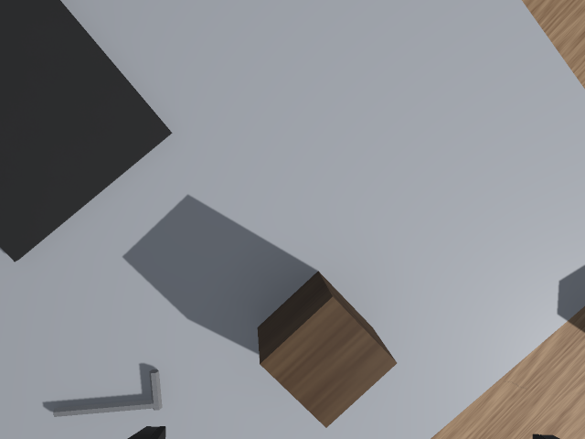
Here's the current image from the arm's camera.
* **the tile at column 60, row 122 camera distance (millimeters):** 228
* **range to the hex key at column 119, row 406 (millimeters):** 252
* **pixel column 420, row 383 observed depth (millimeters):** 271
* **distance camera to the cube at column 322, row 349 (millimeters):** 216
* **range to pixel column 121, row 91 (millimeters):** 229
* **pixel column 44, row 117 observed depth (millimeters):** 227
